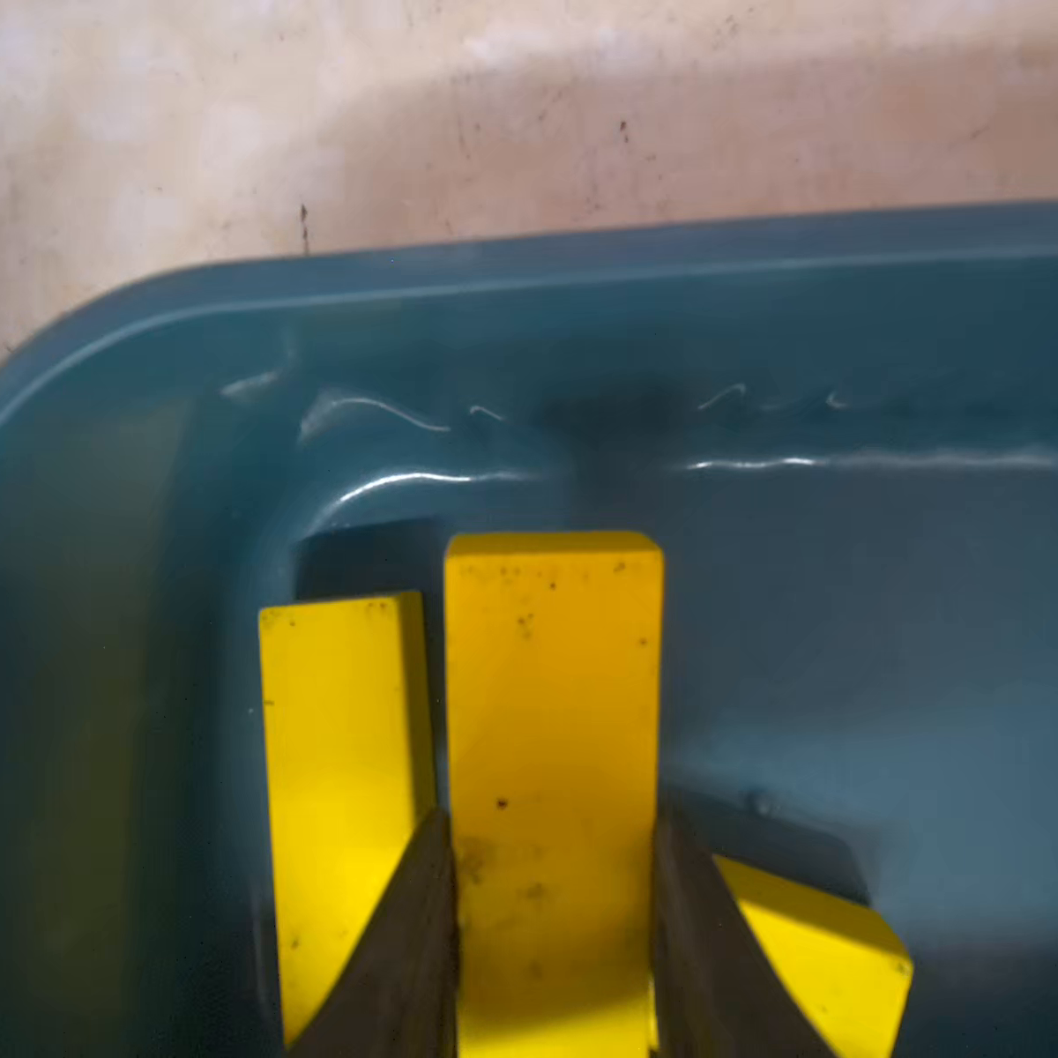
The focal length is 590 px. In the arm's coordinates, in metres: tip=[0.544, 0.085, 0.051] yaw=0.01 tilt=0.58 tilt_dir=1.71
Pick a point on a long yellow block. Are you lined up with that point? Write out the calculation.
Long yellow block: pixel (554, 676)
Spot straight below the gripper: (551, 858)
Gap right in the image ~ 0.001 m
Gap up in the image ~ 0.029 m
Image right, in the arm's axes = (cos(yaw), sin(yaw)) = (cos(0.01), sin(0.01)) = (1.000, 0.010)
Image up, in the arm's axes = (-sin(yaw), cos(yaw)) = (-0.010, 1.000)
Move = gap right * image right + gap up * image up = 0.001 * (1.000, 0.010) + 0.029 * (-0.010, 1.000) = (0.001, 0.029) m
New position = tip + move = (0.544, 0.085) + (0.001, 0.029) = (0.545, 0.114) m
Distance to move = sqrt(0.001**2 + 0.029**2) = 0.029 m
Lined up (within 0.02 m)? 0.029 >= 0.02, so no
